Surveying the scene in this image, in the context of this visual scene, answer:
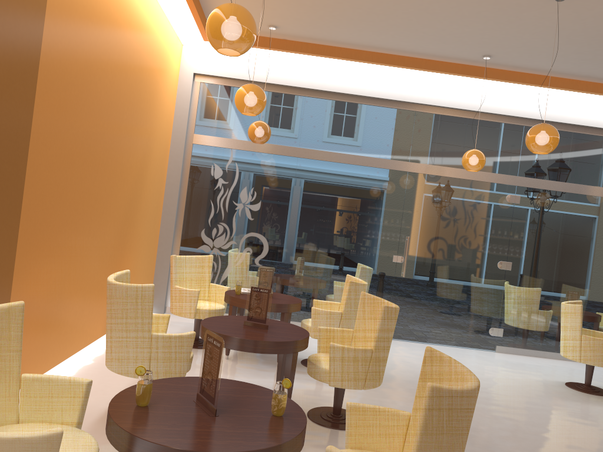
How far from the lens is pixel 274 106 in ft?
25.0

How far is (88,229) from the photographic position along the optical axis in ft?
15.6

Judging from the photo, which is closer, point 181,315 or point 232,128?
point 181,315

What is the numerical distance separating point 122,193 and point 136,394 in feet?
12.1

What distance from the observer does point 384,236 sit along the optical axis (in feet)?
25.3

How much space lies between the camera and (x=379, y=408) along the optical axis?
2645mm

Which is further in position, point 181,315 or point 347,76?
point 347,76

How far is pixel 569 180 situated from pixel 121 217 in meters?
6.35

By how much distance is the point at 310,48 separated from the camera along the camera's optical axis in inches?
280

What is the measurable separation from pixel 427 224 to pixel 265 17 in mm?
3672

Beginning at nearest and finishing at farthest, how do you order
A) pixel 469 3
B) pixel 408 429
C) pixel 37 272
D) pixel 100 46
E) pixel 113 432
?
pixel 113 432, pixel 408 429, pixel 37 272, pixel 100 46, pixel 469 3

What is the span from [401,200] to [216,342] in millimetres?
5772

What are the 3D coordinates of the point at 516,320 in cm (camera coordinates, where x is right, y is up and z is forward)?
(320, -141, 778)

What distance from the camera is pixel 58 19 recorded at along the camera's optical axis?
12.1 feet

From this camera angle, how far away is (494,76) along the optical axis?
283 inches

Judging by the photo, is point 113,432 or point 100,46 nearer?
point 113,432

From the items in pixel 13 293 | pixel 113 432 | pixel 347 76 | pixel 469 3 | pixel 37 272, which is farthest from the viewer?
pixel 347 76

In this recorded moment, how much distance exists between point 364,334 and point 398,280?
10.9 ft

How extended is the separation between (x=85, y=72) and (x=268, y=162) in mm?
3644

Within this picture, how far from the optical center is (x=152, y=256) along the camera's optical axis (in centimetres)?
728

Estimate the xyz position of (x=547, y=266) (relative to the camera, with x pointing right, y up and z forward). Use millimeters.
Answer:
(3679, -611, 7795)

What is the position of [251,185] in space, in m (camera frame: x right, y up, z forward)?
(-0.73, 0.59, 7.63)

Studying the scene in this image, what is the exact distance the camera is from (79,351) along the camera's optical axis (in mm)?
5200
